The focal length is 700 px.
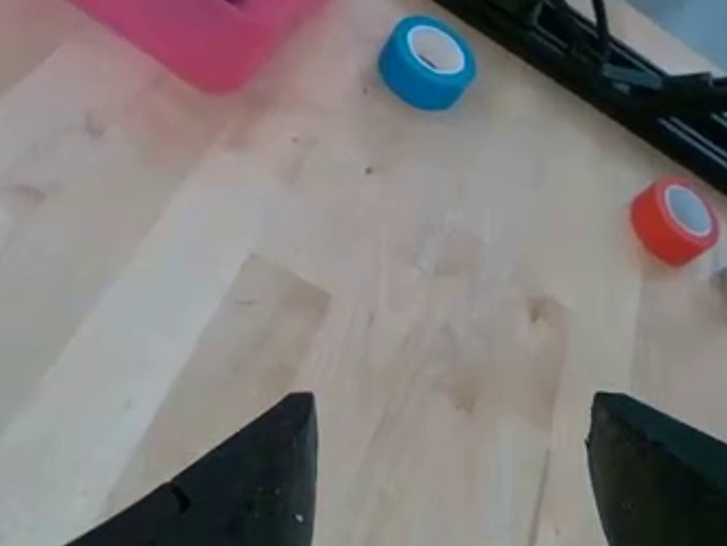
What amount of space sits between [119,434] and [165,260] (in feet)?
0.285

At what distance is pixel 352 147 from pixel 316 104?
0.035 meters

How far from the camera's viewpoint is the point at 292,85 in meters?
0.426

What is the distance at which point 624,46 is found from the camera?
57.4 centimetres

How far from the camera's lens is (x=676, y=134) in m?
0.546

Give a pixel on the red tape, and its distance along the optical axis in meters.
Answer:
(674,221), 0.478 meters

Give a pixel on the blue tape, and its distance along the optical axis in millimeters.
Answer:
(428, 63), 451 millimeters

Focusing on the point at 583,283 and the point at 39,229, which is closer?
the point at 39,229

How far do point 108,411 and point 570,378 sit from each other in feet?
0.822

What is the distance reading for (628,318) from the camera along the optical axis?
0.446 metres

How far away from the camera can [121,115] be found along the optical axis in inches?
14.43

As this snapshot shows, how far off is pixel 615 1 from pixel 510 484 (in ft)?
1.619

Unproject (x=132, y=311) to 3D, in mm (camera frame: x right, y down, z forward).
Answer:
(-103, 18, 316)

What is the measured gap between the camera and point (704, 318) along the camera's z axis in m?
0.477

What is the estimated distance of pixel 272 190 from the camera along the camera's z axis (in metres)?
0.382

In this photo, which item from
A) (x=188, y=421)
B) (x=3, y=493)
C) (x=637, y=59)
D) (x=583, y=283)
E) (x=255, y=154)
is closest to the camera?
(x=3, y=493)

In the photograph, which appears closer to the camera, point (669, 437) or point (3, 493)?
point (669, 437)

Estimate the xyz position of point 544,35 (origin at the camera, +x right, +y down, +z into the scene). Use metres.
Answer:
(0.139, -0.182, 0.535)

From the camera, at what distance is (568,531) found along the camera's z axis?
1.143ft
